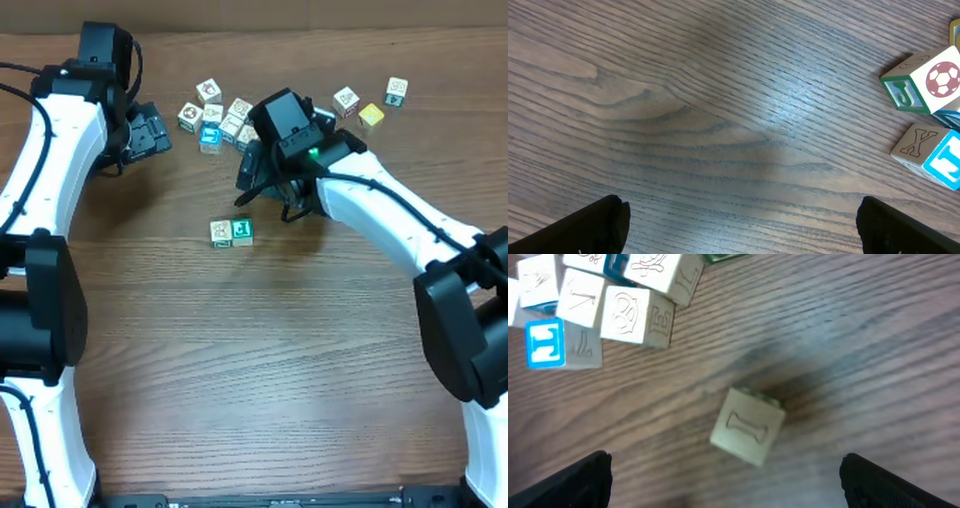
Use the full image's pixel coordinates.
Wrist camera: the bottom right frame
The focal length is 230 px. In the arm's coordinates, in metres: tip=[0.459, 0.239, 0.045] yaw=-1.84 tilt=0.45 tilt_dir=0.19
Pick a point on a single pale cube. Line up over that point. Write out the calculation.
Single pale cube: pixel (748, 427)
Going straight down, the gripper lands at: (739, 449)
Offset right in the picture ≈ 0.004 m
Offset up in the picture ≈ 0.012 m
Picture right, in the arm's axes = (cos(yaw), sin(yaw)) = (cos(-1.84), sin(-1.84)) = (-0.266, -0.964)
Picture up, in the arm's axes = (-sin(yaw), cos(yaw)) = (0.964, -0.266)
Move = offset right × picture right + offset up × picture up = 0.004 × (-0.266, -0.964) + 0.012 × (0.964, -0.266) = (0.011, -0.007) m
Target = tip + move = (0.459, 0.239) + (0.011, -0.007) = (0.470, 0.232) m
Length of the move = √(0.011² + (-0.007)²) = 0.013 m
Lined up already (within 0.02 m)? 0.013 < 0.02, so yes
